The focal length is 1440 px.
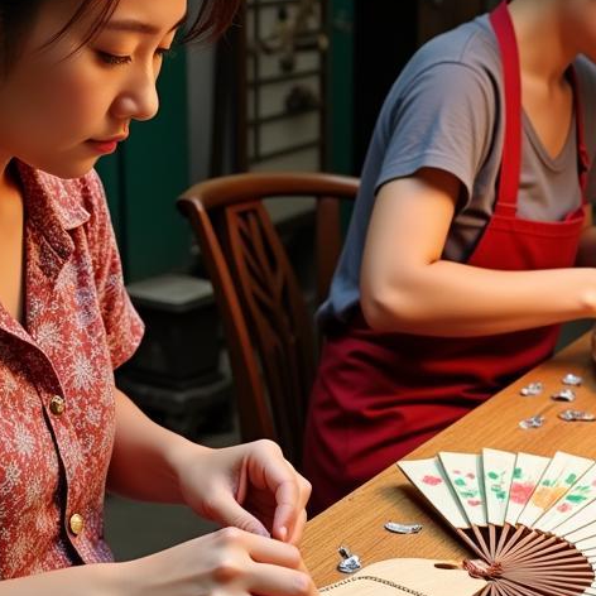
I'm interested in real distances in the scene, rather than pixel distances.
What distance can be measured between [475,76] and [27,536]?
1.07m

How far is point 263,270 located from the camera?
2.28 metres

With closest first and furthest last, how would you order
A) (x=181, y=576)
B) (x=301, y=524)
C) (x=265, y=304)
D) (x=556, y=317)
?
(x=181, y=576), (x=301, y=524), (x=556, y=317), (x=265, y=304)

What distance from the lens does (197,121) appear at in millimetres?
4696

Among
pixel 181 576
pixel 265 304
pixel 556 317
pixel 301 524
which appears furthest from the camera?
pixel 265 304

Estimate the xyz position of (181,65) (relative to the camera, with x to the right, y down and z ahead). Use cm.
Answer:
(-37, -73, 453)

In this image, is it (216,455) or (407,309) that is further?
(407,309)

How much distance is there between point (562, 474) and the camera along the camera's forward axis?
1416mm

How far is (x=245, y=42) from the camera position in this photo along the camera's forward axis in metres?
4.61

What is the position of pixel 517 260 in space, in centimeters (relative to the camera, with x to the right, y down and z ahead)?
(32, -5, 212)

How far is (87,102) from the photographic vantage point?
1.18 meters

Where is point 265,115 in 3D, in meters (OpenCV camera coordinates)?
(-0.11, -0.63, 5.02)

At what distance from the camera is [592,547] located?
49.5 inches

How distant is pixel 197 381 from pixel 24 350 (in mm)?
2928

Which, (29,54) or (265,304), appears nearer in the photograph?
(29,54)

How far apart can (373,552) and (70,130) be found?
47 cm

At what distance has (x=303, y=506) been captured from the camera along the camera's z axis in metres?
1.26

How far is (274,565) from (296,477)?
230mm

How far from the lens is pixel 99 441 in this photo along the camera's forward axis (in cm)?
139

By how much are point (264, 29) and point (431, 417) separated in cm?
316

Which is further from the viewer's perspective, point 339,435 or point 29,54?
point 339,435

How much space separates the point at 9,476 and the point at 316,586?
0.92ft

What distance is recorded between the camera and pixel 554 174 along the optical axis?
2.18m
